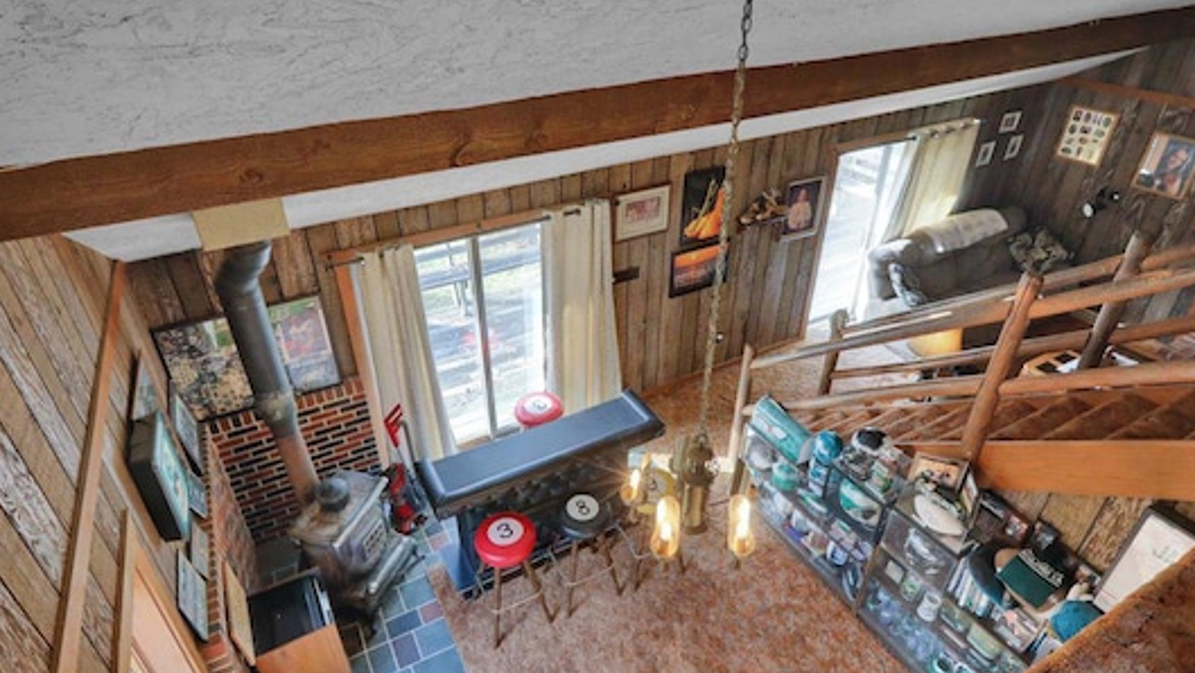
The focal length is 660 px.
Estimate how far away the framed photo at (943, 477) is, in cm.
313.1
